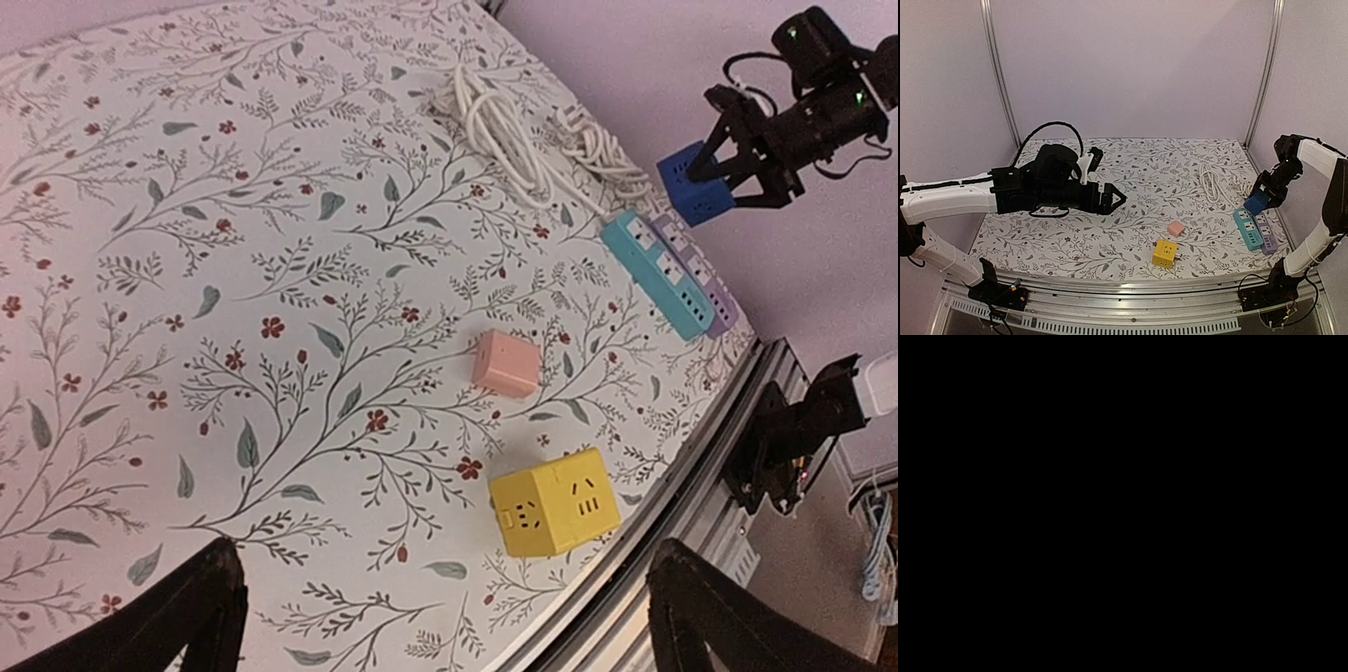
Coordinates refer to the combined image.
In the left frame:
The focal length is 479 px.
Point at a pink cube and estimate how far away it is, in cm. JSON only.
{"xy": [505, 361], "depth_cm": 34.6}
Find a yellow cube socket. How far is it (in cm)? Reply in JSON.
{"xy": [557, 501], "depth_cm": 27.7}
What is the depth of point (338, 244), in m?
0.365
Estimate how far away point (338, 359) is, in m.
0.325
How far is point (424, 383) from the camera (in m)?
0.344
